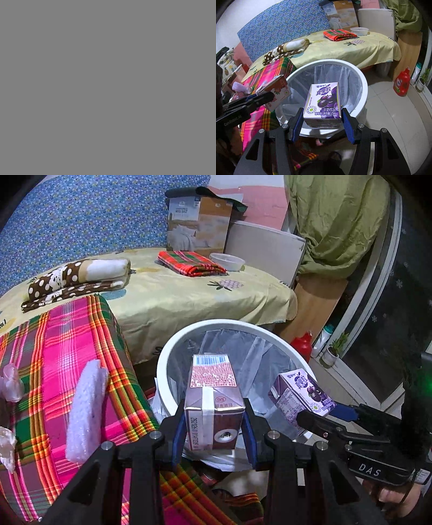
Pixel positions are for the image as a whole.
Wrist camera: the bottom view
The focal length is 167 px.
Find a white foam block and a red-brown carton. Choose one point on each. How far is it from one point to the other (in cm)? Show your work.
White foam block: pixel (86, 412), depth ≈ 10.7 cm
Red-brown carton: pixel (213, 412), depth ≈ 9.4 cm
Difference in the image plane ≈ 11.0 cm
Depth difference = 10.7 − 9.4 = 1.3 cm
Total distance = √(difference in the image plane² + depth difference²) = √(11.0² + 1.3²) = 11.1 cm
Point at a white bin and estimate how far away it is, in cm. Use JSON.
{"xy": [173, 358], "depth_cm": 23.2}
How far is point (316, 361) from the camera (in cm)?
97.0
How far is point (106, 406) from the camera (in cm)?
14.7
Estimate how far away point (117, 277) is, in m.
0.49
